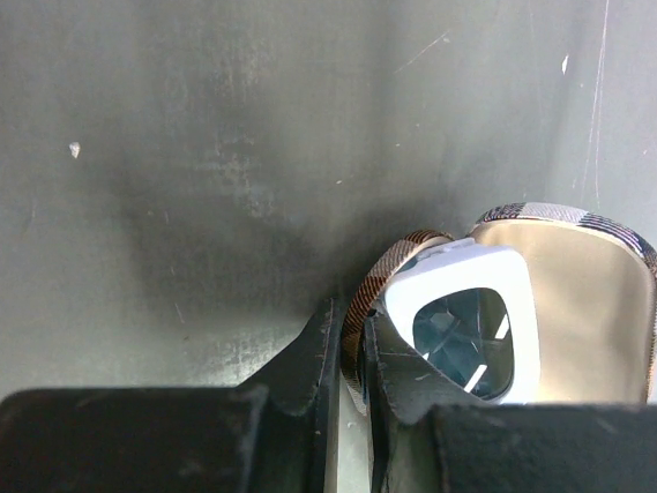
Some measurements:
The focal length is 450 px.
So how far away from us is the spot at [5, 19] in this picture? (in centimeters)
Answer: 8.3
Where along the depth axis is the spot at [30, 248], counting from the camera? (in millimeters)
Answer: 98
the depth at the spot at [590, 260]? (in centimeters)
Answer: 12.8
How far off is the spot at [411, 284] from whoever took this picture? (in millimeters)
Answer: 130
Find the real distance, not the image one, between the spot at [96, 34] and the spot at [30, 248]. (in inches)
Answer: 1.8
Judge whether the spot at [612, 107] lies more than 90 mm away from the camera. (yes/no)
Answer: yes
